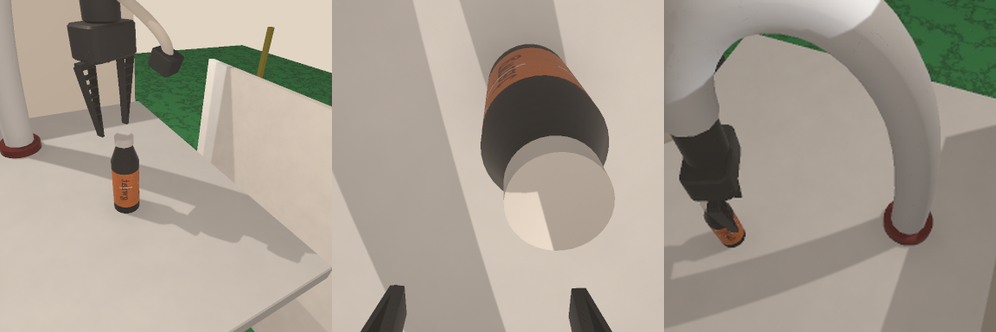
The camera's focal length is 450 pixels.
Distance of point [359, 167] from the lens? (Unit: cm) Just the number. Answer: 27.6
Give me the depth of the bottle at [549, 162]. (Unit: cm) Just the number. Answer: 11.8
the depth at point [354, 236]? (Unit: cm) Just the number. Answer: 29.5
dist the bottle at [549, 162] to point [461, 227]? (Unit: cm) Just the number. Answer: 18.3
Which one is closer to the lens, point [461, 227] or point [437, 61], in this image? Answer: point [437, 61]
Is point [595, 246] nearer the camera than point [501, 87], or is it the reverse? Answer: point [501, 87]
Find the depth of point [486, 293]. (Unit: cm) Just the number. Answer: 31.2
